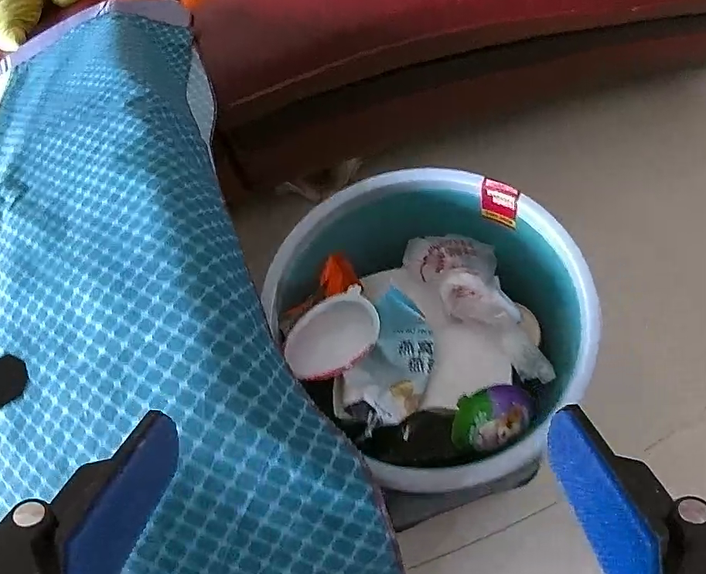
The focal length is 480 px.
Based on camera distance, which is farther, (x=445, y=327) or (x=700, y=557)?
(x=445, y=327)

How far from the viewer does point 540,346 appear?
361 millimetres

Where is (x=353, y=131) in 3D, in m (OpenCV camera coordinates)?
(0.001, -0.243, 0.721)

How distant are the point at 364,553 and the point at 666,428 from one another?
2.013ft

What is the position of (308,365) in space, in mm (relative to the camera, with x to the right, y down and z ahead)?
(-28, 49, 294)

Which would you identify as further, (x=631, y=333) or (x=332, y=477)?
(x=631, y=333)

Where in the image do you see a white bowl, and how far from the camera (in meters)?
(332, 336), 0.302 meters

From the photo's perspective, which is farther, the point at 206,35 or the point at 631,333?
the point at 631,333

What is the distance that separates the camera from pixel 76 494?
2.87 inches

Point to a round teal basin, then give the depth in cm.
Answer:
(571,280), 30.7 cm

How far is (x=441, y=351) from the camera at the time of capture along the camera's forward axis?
320mm

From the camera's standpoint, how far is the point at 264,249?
842mm

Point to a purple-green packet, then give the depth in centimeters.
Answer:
[493, 416], 29.2 centimeters

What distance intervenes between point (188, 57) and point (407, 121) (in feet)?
1.192

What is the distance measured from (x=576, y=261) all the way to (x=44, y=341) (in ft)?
1.183

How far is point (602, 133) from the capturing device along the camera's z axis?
868 millimetres

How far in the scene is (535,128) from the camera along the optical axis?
891 mm

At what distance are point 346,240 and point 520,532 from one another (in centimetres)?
50.3

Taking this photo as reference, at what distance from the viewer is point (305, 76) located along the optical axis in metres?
0.578

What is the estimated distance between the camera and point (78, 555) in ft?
0.202
